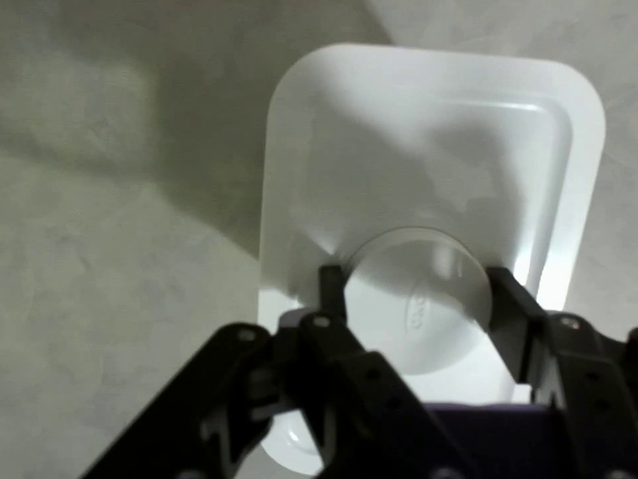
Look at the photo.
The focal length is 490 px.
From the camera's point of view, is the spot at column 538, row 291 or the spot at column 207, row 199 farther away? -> the spot at column 207, row 199
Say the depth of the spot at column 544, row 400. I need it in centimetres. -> 10.9 cm
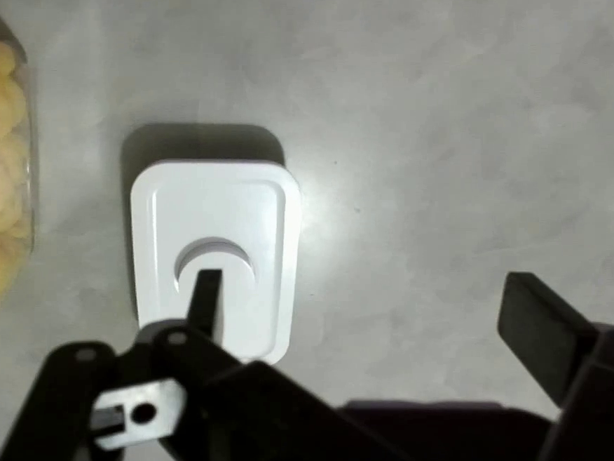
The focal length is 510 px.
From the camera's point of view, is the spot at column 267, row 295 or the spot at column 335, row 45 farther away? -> the spot at column 267, row 295
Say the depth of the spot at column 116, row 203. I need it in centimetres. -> 33.4 cm
